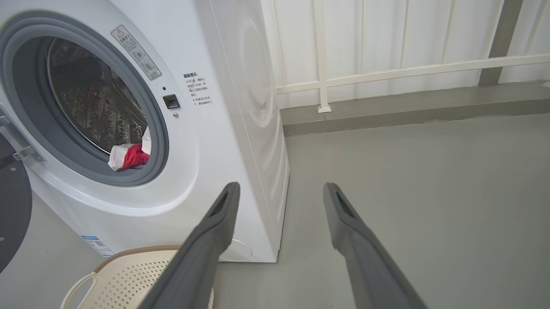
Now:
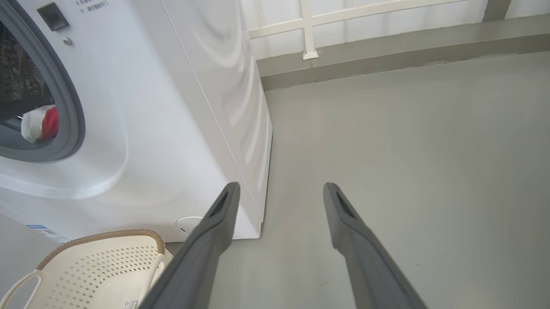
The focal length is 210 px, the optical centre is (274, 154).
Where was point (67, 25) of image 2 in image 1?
[178, 106]
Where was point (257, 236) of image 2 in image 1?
[274, 260]
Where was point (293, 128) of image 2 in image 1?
[307, 171]
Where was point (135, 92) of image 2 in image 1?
[212, 147]
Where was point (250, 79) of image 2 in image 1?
[277, 130]
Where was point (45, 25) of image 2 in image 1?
[165, 106]
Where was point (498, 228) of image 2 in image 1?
[481, 268]
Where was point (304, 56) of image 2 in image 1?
[319, 110]
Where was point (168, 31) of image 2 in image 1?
[237, 113]
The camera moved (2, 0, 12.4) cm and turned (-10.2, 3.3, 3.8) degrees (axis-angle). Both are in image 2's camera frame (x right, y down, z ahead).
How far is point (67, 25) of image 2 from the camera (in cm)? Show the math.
Match in image 1: (178, 106)
Lens distortion: too large to triangulate
Depth by eye: about 19.2 cm
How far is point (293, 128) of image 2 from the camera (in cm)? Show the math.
Match in image 1: (307, 171)
Lens distortion: small
With the camera's turn undone = (307, 171) rotated by (10.2, -3.3, -3.8) degrees = (295, 132)
Shift in y = 132 - 128 = 4 px, too small to triangulate
Depth by eye: about 75.4 cm
